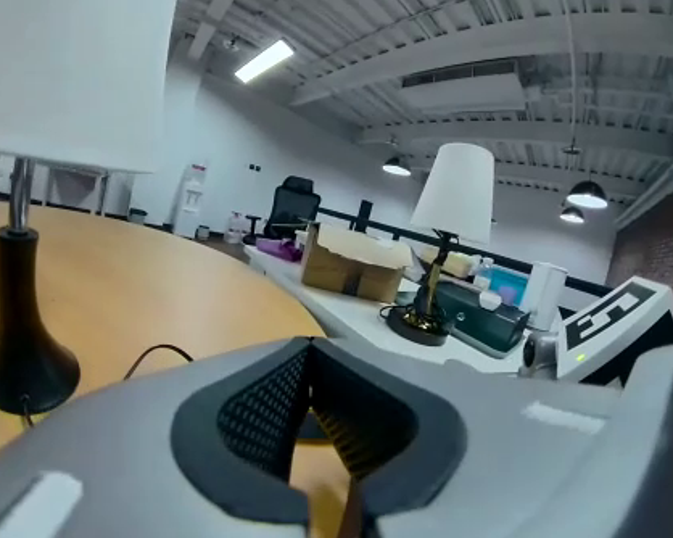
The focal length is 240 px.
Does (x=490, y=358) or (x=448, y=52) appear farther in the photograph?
(x=448, y=52)

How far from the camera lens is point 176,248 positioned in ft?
1.94

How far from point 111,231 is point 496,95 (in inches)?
129.62

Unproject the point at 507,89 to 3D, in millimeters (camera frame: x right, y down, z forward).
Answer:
(1838, -1705, 1805)

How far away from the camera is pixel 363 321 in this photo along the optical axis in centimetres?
49.7

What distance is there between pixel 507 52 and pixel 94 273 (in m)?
2.76

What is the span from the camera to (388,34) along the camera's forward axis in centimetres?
180.1

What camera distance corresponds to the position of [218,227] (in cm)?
376.3

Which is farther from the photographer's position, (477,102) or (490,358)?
(477,102)

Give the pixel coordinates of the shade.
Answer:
(34, 31)

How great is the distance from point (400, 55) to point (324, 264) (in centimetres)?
274.6

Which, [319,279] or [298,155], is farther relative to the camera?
[298,155]

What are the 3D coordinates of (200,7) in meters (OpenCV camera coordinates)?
(-1.523, -2.980, 1.493)

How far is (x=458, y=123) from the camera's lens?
323.2 cm

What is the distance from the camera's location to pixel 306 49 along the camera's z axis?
230.9 cm

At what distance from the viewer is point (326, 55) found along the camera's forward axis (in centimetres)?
239.5

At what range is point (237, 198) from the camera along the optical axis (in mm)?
3788

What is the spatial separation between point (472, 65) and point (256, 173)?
354.9cm
